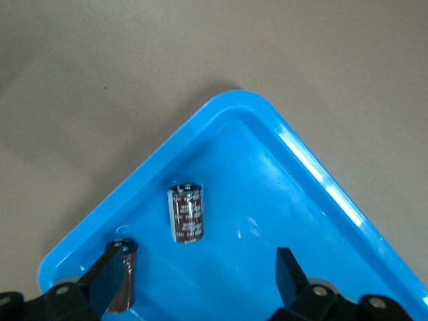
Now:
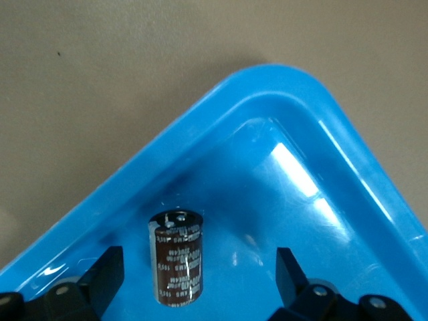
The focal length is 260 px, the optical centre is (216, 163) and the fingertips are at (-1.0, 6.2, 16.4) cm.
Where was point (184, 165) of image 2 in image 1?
[188, 153]
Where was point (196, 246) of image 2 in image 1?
[198, 203]
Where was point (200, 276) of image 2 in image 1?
[202, 223]
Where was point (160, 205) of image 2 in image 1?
[173, 182]
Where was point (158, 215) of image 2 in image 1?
[173, 187]
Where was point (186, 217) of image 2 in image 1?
[191, 186]
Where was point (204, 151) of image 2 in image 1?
[200, 143]
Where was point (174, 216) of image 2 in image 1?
[183, 186]
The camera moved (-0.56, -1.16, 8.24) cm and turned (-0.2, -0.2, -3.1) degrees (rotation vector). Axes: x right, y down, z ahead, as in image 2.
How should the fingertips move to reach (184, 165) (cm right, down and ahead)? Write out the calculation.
Match in image 1: (188, 153)
Lens distortion: small
With the camera's turn undone = (188, 153) rotated by (0.2, 0.2, 3.1) degrees = (190, 151)
Shift in y = 151 − 165 = -14 px
Pixels from centre = 151 − 163 = -12 px
Depth = (focal length × move down − pixels from centre × move ahead) / shift = (260 × (-1.16) − (-12) × 8.24) / (-14) = (-301.6 − (-98.88)) / (-14) = -202.72 / (-14) = 14.5 cm
Right of the camera = (x − centre x) × depth / focal length = (184 − 216) × 14.5 / 260 = -1.8 cm
Down from the camera = (y − centre y) × depth / focal length = (165 − 163) × 14.5 / 260 = 0.1 cm
From the fingertips = (right, down, depth) − fingertips = (-1.8, 0.1, 14.5) − (-1.0, 6.2, 16.4) = (-0.8, -6.1, -1.9) cm
If I closed now, would that point be between the fingertips? no
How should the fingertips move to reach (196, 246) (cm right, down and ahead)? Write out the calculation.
Match in image 1: (198, 203)
Lens distortion: small
With the camera's turn undone = (198, 203) rotated by (0.2, 0.2, 3.1) degrees = (197, 201)
Shift in y = 201 − 246 = -45 px
Pixels from centre = 201 − 163 = 38 px
Depth = (focal length × move down − pixels from centre × move ahead) / shift = (260 × (-1.16) − 38 × 8.24) / (-45) = (-301.6 − 313.12) / (-45) = -614.72 / (-45) = 13.7 cm
Right of the camera = (x − centre x) × depth / focal length = (196 − 216) × 13.7 / 260 = -1.1 cm
Down from the camera = (y − centre y) × depth / focal length = (246 − 163) × 13.7 / 260 = 4.4 cm
From the fingertips = (right, down, depth) − fingertips = (-1.1, 4.4, 13.7) − (-1.0, 6.2, 16.4) = (-0.1, -1.8, -2.7) cm
If I closed now, would that point be between the fingertips? no
